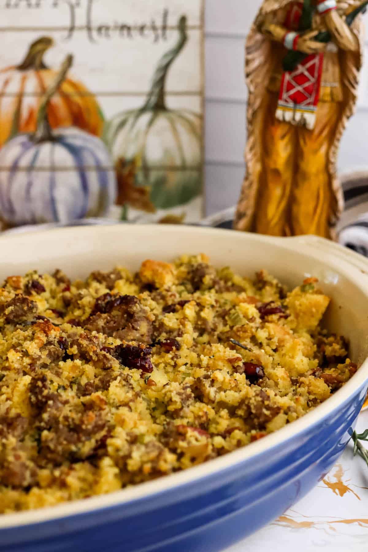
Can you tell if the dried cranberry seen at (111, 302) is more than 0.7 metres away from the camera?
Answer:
no
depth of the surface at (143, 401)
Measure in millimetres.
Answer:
That's 355 millimetres.
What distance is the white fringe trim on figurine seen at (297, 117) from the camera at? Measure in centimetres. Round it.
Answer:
48 centimetres, roughly.
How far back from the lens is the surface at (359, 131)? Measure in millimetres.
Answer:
The depth is 573 millimetres.
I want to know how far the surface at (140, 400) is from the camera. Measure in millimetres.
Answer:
I'd estimate 353 millimetres.
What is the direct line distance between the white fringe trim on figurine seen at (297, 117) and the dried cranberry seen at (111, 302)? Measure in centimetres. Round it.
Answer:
I get 17 centimetres.
